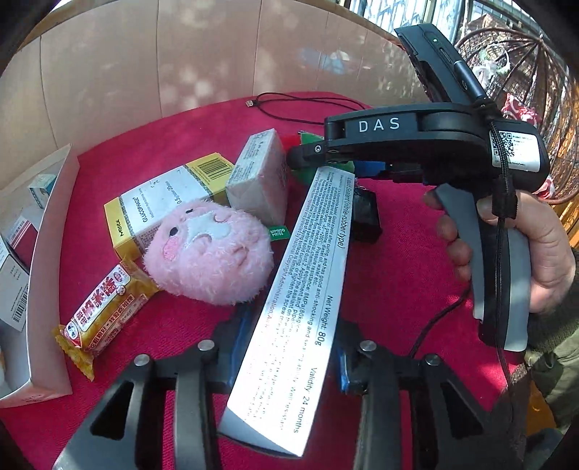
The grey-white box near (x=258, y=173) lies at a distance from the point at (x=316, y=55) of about five hundred seventeen millimetres.
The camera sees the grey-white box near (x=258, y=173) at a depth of one hundred twenty-one millimetres.
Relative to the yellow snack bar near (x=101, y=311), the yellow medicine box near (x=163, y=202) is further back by fifty-five millimetres.
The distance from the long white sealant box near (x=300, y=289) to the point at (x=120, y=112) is three hundred eighty-seven millimetres.
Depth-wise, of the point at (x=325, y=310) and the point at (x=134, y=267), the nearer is the point at (x=325, y=310).
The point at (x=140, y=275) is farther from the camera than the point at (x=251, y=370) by forty-two millimetres.
